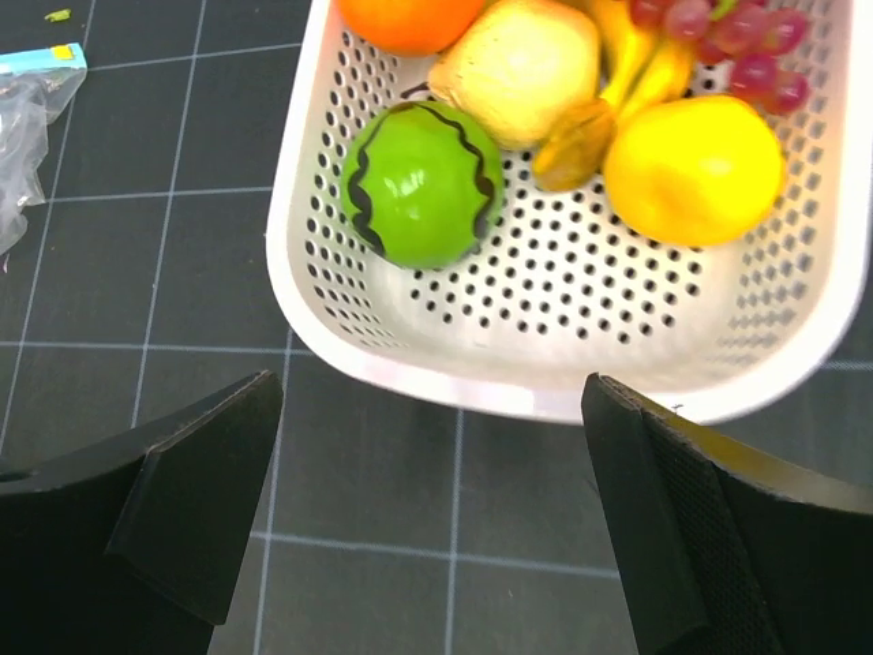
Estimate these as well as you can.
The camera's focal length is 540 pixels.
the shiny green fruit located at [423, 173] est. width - 7.6 cm
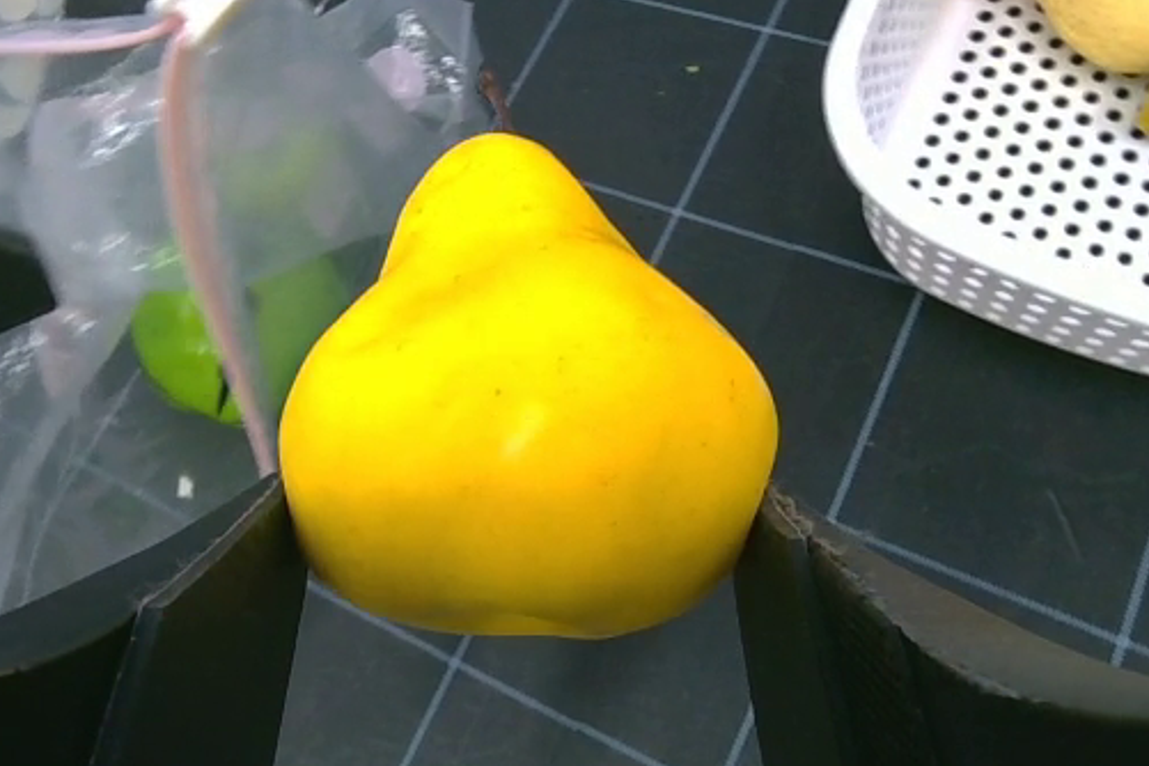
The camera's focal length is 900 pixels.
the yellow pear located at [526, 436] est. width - 6.4 cm
